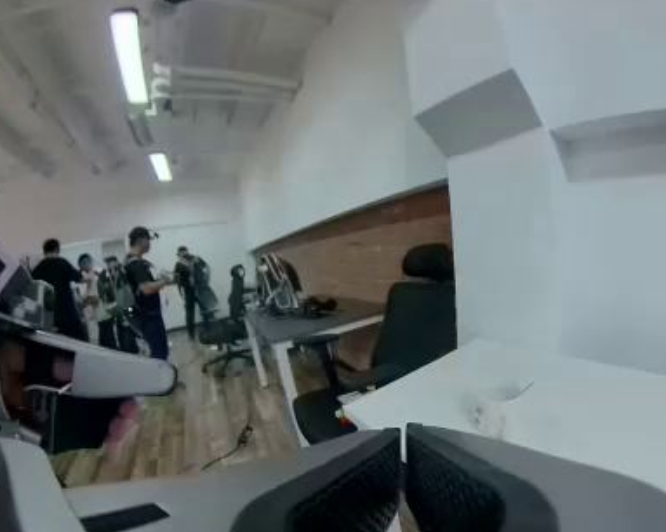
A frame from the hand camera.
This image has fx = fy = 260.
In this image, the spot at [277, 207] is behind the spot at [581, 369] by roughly two hundred eighty-two centimetres.
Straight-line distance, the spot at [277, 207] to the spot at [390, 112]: two hundred fourteen centimetres.
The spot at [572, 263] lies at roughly fifty-seven centimetres from the camera.
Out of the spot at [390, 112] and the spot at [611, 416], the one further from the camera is the spot at [390, 112].
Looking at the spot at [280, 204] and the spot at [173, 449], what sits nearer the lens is the spot at [173, 449].
